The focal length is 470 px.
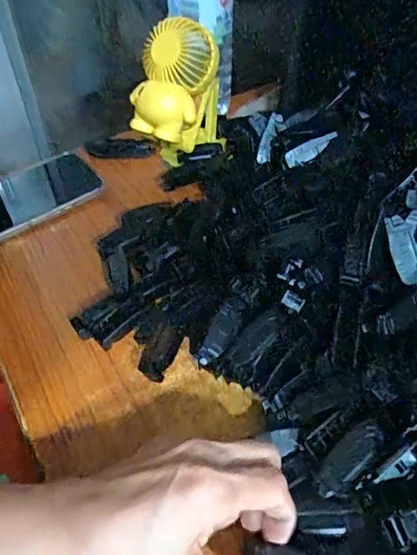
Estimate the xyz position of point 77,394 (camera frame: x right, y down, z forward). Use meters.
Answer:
(-0.091, 0.080, 0.334)

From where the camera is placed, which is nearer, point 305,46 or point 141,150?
point 305,46

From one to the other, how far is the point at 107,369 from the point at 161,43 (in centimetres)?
27.5

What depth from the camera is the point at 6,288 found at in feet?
1.353

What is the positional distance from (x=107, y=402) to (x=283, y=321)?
132mm

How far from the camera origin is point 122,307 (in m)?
0.364

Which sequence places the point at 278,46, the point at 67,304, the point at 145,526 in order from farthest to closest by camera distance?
1. the point at 278,46
2. the point at 67,304
3. the point at 145,526

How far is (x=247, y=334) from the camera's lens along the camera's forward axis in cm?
32.5

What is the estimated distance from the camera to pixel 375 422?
0.918 ft

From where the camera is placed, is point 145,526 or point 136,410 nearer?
point 145,526

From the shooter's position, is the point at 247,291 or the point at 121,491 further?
the point at 247,291

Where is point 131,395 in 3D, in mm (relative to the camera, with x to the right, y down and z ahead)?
(-53, 80, 333)

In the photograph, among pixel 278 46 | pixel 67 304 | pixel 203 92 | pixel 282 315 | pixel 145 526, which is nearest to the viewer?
pixel 145 526

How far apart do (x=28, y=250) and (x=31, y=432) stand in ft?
0.600

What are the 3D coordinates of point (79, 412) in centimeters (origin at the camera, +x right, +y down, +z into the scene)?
(-8.6, 8.9, 32.2)

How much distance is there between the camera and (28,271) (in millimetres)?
425

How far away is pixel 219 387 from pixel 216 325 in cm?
4.2

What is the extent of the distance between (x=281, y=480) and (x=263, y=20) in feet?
1.483

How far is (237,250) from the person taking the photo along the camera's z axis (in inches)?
14.54

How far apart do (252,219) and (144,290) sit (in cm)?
10.3

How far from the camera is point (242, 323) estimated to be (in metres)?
0.332

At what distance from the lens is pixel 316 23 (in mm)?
443

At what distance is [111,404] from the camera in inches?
12.94
